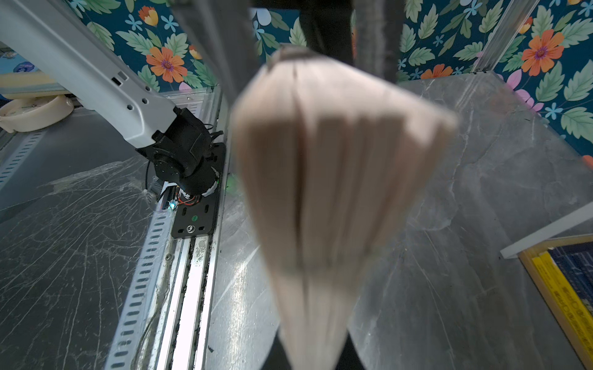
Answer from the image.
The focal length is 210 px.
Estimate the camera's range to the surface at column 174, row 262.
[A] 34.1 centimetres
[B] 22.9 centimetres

A

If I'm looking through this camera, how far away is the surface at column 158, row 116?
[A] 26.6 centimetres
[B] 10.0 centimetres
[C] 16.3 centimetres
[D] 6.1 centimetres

A

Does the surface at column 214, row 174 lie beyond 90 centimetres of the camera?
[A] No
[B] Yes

A

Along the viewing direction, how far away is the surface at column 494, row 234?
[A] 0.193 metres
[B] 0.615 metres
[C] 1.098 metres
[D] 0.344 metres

D

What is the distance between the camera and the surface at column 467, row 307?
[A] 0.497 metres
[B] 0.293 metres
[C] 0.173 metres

B

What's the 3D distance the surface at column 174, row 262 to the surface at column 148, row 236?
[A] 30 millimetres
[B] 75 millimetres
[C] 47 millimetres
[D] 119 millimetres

B

